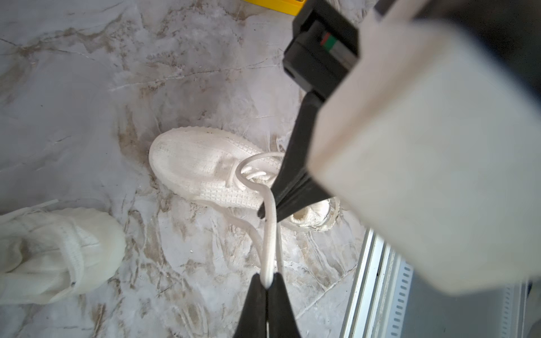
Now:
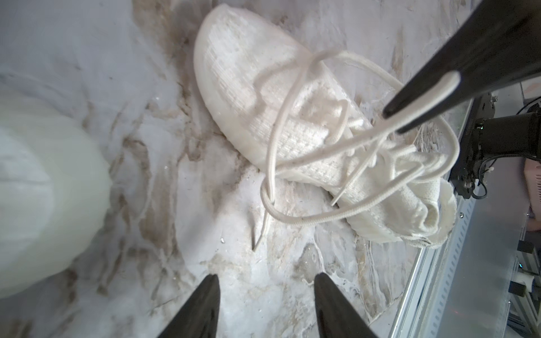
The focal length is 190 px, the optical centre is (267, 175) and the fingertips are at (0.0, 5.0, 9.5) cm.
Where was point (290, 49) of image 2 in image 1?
[199, 141]
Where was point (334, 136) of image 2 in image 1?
[230, 183]
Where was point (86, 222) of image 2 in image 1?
[116, 255]
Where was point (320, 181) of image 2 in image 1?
[237, 205]
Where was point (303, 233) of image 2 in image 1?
[247, 236]
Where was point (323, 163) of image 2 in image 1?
[232, 197]
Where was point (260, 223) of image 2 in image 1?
[214, 236]
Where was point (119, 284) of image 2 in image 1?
[139, 282]
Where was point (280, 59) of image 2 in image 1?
[194, 149]
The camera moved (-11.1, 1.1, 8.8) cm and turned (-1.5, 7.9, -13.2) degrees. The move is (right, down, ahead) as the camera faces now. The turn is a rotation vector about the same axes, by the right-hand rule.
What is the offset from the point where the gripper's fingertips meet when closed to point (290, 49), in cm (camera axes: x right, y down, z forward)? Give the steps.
In image 1: (199, 141)
Lens distortion: small
Without the rotation = (199, 141) rotated by (1.5, -7.9, 13.2) degrees = (178, 115)
Disparity in x = 178 - 290 = -112 px
Pixels from centre = 178 - 267 = -89 px
Depth = (focal length · move right - pixels from centre · move ahead) / disparity = (190 · (-11.1) - (-89) · 8.8) / (-112) = (-2109 - (-783.2)) / (-112) = -1325.8 / (-112) = 11.8 cm
Right of the camera ≈ 1.5 cm
Down from the camera ≈ -7.3 cm
From the fingertips = (right, down, depth) - fingertips = (1.5, -7.3, 11.8) - (0.0, 5.0, 9.5) = (1.5, -12.3, 2.3) cm
If I closed now, would that point be between the fingertips? no
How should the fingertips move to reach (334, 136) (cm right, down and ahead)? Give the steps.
In image 1: (230, 183)
Lens distortion: small
Without the rotation = (230, 183) rotated by (1.5, -7.9, 13.2) degrees = (202, 166)
Disparity in x = 202 - 334 = -132 px
Pixels from centre = 202 - 267 = -65 px
Depth = (focal length · move right - pixels from centre · move ahead) / disparity = (190 · (-11.1) - (-65) · 8.8) / (-132) = (-2109 - (-572)) / (-132) = -1537 / (-132) = 11.6 cm
Right of the camera = (x - centre x) · depth / focal length = (334 - 267) · 11.6 / 190 = 4.1 cm
Down from the camera = (y - centre y) · depth / focal length = (136 - 175) · 11.6 / 190 = -2.4 cm
From the fingertips = (right, down, depth) - fingertips = (4.1, -2.4, 11.6) - (0.0, 5.0, 9.5) = (4.1, -7.4, 2.1) cm
If I closed now, would that point be between the fingertips? no
